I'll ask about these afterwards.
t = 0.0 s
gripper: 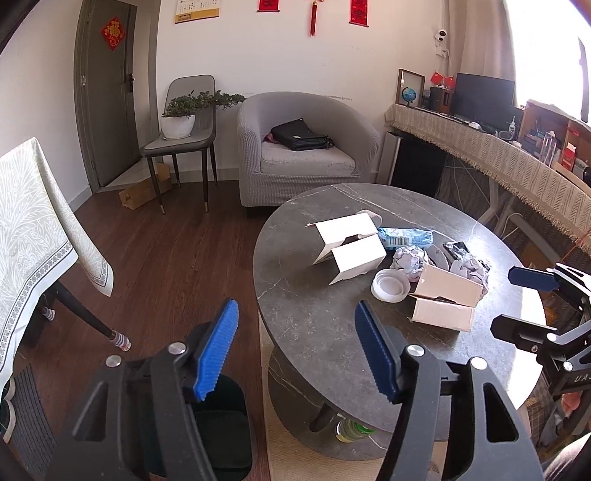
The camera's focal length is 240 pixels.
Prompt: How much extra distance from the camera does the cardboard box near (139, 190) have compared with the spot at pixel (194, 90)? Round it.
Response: 0.24 m

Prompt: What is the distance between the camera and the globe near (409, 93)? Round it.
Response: 1.32 m

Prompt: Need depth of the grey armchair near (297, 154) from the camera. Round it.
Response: 1.13 m

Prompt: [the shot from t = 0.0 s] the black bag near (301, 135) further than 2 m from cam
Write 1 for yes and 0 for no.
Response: 0

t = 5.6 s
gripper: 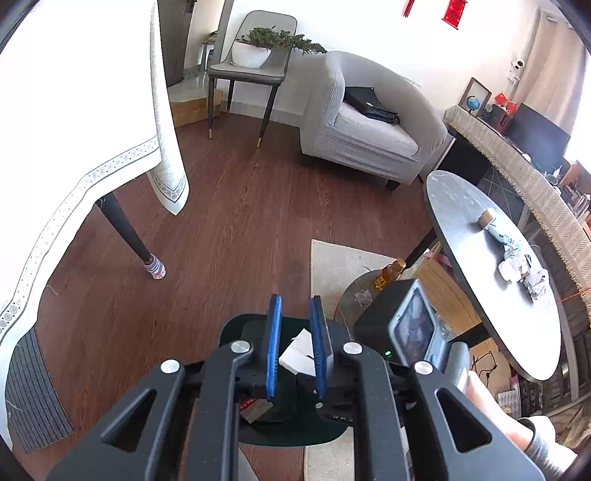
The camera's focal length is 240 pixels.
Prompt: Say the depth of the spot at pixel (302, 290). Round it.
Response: 0.76 m

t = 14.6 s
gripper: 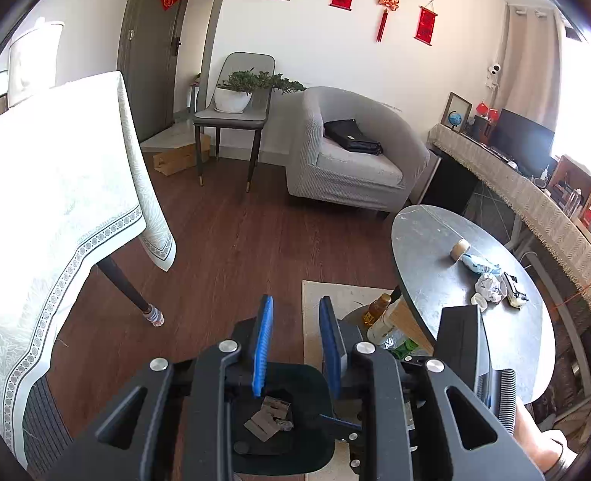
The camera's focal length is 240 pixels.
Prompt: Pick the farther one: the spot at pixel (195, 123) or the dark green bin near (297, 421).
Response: the spot at pixel (195, 123)

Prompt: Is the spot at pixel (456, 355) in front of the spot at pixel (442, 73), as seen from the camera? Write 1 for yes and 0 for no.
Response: 1

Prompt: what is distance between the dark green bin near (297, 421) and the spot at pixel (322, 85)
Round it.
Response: 1.77 m

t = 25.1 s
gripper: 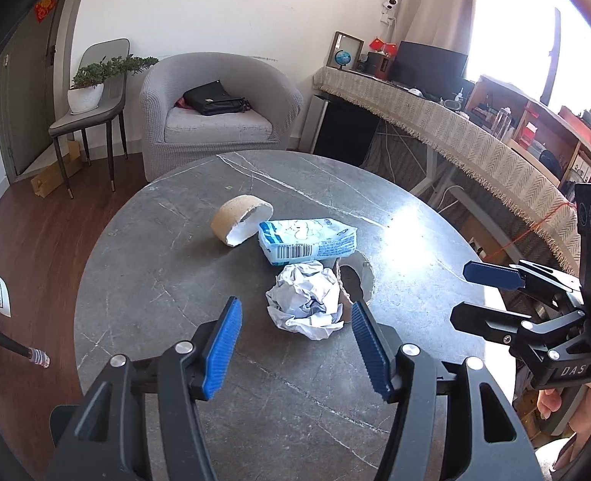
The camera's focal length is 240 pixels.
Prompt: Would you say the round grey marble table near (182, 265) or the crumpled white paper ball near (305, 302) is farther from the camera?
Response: the round grey marble table

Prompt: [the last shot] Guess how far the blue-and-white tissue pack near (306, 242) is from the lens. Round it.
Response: 0.17 m

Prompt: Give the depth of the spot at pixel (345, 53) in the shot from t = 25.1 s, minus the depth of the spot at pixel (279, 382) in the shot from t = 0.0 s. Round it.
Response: 0.70 m

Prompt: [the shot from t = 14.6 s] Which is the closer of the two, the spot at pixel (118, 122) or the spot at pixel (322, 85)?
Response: the spot at pixel (118, 122)

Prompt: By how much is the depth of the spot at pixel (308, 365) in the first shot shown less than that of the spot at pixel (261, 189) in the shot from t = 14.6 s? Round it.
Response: 1.24 m

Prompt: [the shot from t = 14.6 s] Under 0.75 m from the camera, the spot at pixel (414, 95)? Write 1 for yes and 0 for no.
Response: 0

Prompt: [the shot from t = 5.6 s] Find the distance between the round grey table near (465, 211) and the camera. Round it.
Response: 0.33 m

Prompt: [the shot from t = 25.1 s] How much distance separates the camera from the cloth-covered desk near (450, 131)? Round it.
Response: 0.68 m

